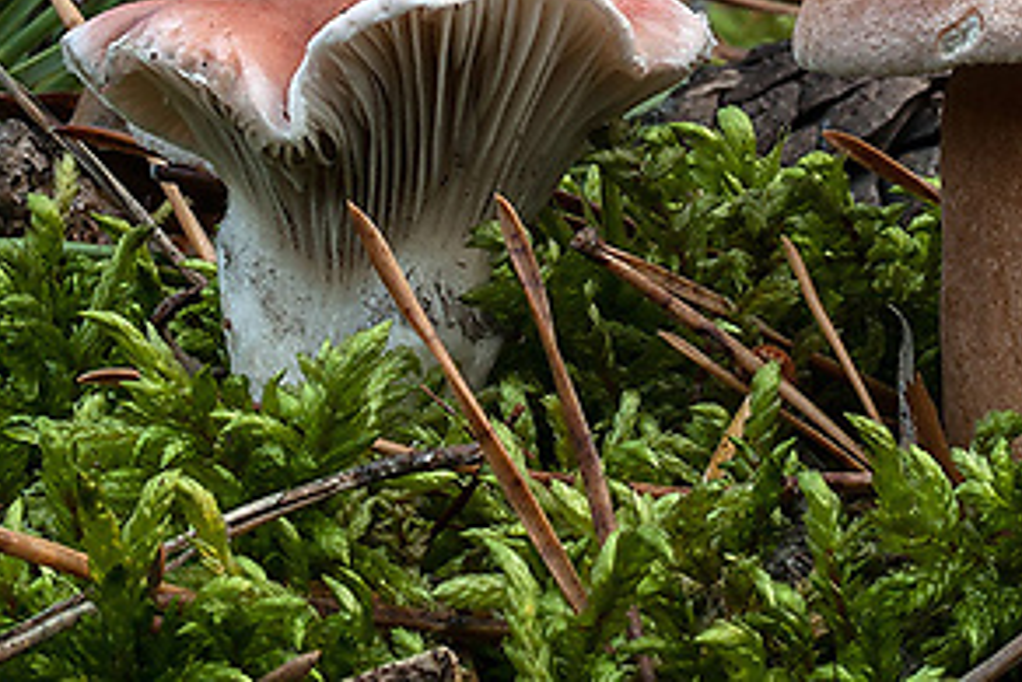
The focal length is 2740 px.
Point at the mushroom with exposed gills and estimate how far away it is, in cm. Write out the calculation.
Location: (376, 124)
Endpoints: (152, 145), (705, 47)
Size in pixels = √((705 − 152)² + (145 − 47)²) = 562 px
True size ≈ 5.3 cm
Distance = focal length × true size ÷ size in pixels = 2740 × 5.3 ÷ 562 = 25.8 cm
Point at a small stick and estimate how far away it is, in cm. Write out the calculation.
Location: (474, 414)
Endpoints: (351, 204), (586, 606)
Size in pixels = √((586 − 351)² + (606 − 204)²) = 466 px
True size ≈ 4.3 cm
Distance = focal length × true size ÷ size in pixels = 2740 × 4.3 ÷ 466 = 25.3 cm
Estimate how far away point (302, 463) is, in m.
0.256
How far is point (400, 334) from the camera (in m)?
0.272
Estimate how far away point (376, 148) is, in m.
0.265
